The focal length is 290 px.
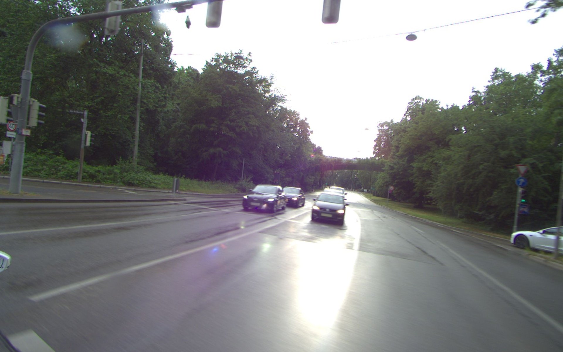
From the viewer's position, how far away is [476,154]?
22.8 m

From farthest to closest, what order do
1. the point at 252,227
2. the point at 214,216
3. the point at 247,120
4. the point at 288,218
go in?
the point at 247,120
the point at 288,218
the point at 214,216
the point at 252,227

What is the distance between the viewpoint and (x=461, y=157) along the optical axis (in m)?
22.7

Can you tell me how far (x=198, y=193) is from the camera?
83.5 ft

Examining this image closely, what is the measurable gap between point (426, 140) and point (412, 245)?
34.3m

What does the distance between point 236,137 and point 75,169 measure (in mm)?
18028

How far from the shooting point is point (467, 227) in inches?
927

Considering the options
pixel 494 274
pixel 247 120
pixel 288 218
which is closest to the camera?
pixel 494 274

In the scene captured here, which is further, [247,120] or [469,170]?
[247,120]

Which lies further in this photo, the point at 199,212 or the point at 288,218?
the point at 288,218

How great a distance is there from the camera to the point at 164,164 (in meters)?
39.2

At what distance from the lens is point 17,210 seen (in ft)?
25.2

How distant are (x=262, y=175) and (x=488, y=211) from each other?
108ft

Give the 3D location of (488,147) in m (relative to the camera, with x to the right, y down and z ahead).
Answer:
(14.70, -2.48, 20.73)

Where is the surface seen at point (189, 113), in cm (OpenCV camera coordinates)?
(-1223, -882, 3791)

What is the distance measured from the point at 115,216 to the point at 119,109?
17.1m

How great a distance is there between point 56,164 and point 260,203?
559 inches

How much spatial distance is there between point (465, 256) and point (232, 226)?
25.6 ft

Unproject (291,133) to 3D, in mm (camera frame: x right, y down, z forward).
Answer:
(1852, -10440, 62134)

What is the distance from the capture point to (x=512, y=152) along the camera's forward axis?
1935 cm

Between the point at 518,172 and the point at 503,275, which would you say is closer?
the point at 503,275

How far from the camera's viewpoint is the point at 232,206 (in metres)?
16.9

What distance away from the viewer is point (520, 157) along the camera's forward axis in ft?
62.5
